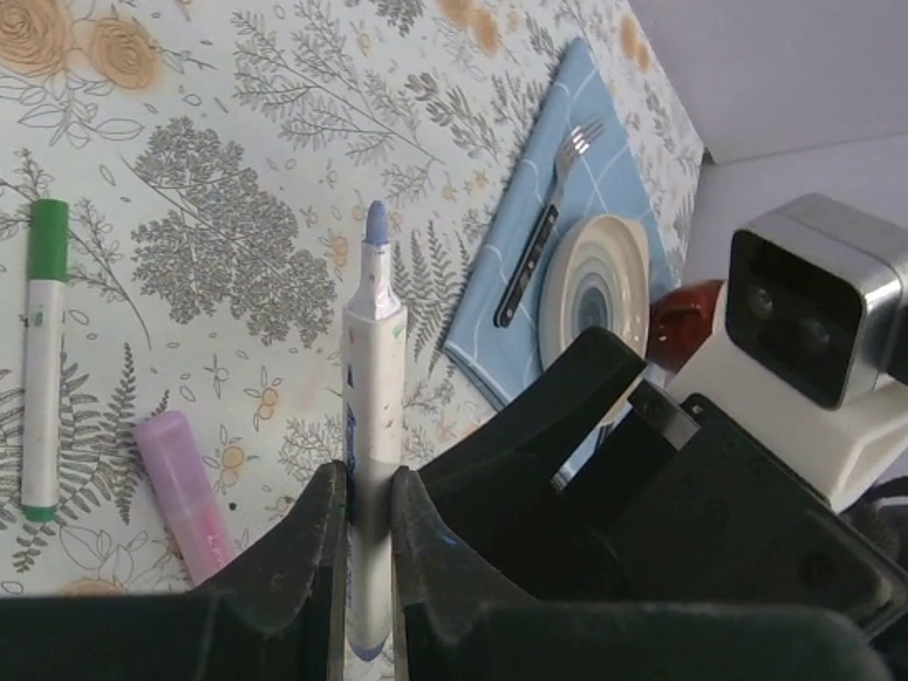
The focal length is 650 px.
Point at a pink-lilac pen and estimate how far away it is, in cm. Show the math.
Location: (168, 448)
Edge pixels: (159, 506), (210, 487)
Span in pixels = sqrt((210 - 159)**2 + (506 - 487)**2) = 54 px
Real span ~ 2.3 cm
Distance = focal length * real span / span in pixels = 650 * 2.3 / 54 = 27.7 cm
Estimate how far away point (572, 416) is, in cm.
18.9
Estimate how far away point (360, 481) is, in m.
0.137
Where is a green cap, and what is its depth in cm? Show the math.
Location: (47, 255)
Edge pixels: (48, 199), (48, 279)
Span in pixels = 279 - 199 = 80 px
Real span ~ 3.0 cm
Distance = focal length * real span / span in pixels = 650 * 3.0 / 80 = 24.4 cm
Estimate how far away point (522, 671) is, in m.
0.033
